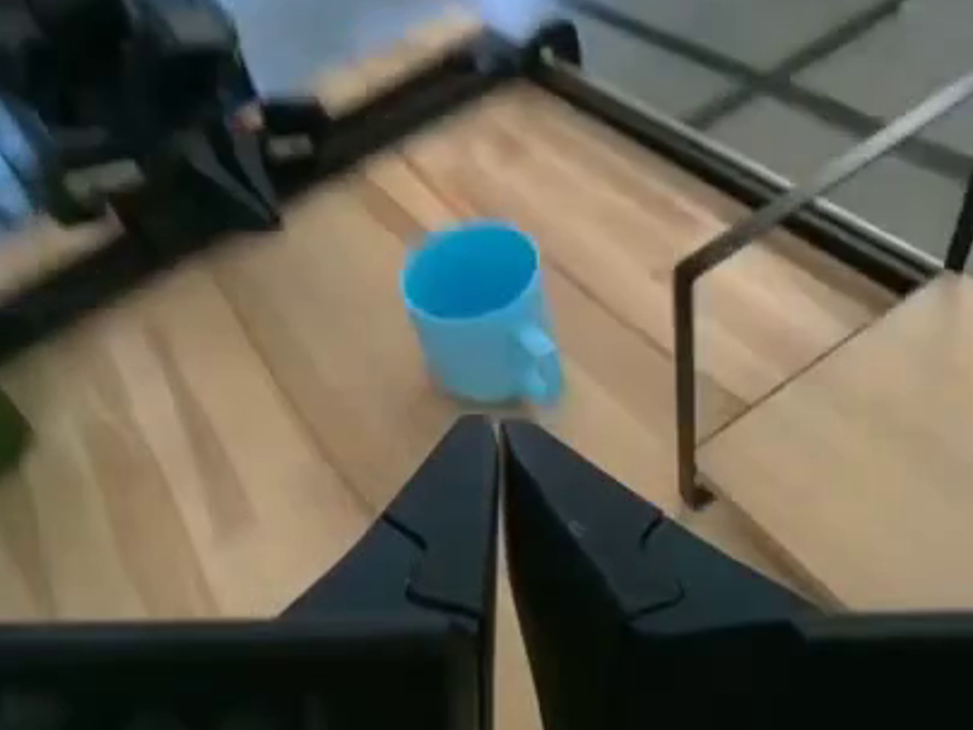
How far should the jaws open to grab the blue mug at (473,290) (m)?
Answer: 0.076
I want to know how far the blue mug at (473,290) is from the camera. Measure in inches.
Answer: 20.8
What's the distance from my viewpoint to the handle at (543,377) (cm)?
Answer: 46.8
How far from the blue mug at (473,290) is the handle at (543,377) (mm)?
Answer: 90
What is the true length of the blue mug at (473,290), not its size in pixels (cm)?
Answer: 11.4
